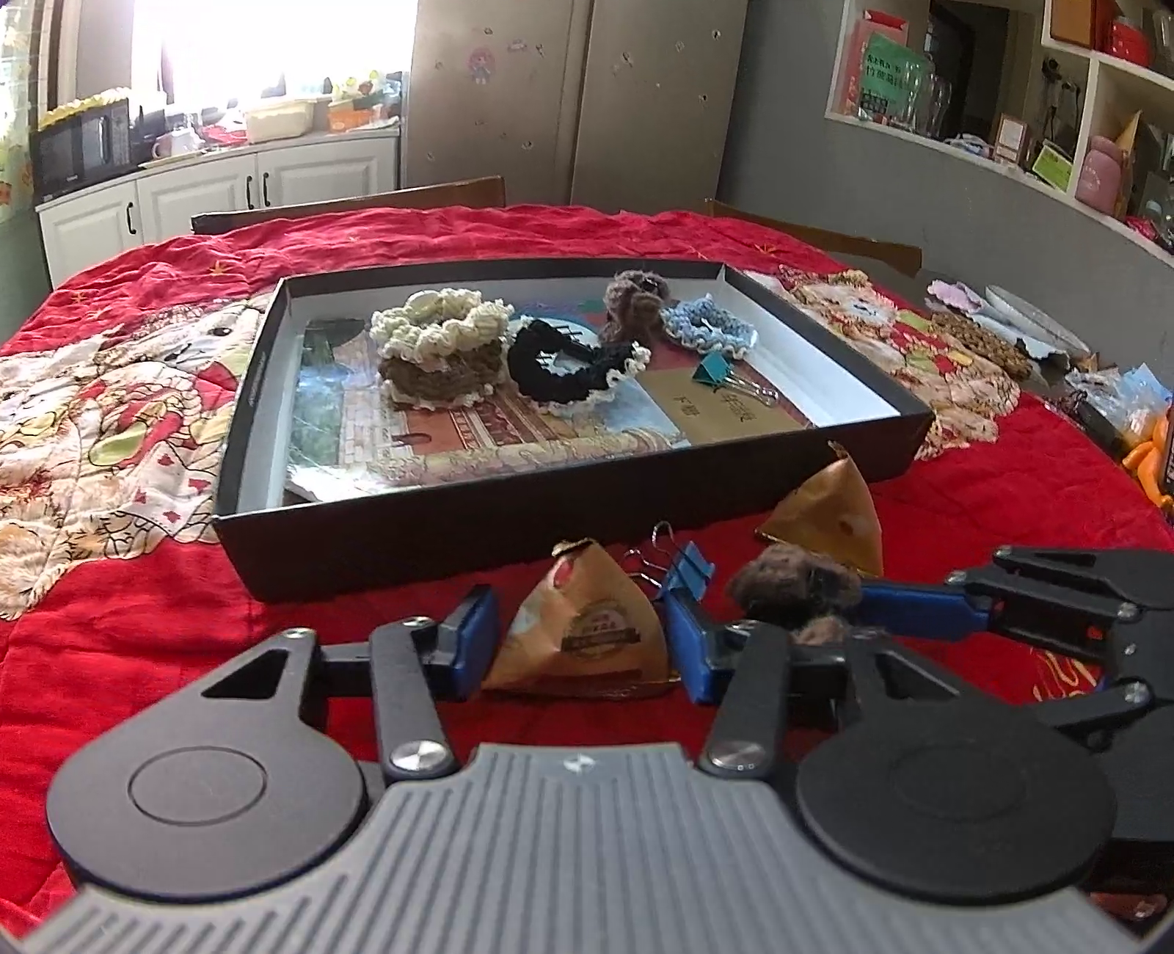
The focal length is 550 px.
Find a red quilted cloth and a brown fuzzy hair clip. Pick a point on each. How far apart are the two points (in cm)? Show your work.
Red quilted cloth: at (177, 621), depth ≈ 14.7 cm
Brown fuzzy hair clip: at (633, 299), depth ≈ 28.5 cm
Gap across the image ≈ 22.2 cm
Depth gap = 28.5 − 14.7 = 13.8 cm
Distance = √(gap across the image² + depth gap²) = √(22.2² + 13.8²) = 26.1 cm
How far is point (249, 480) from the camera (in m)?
0.18
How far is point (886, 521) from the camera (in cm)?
23.1
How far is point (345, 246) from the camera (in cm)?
43.3
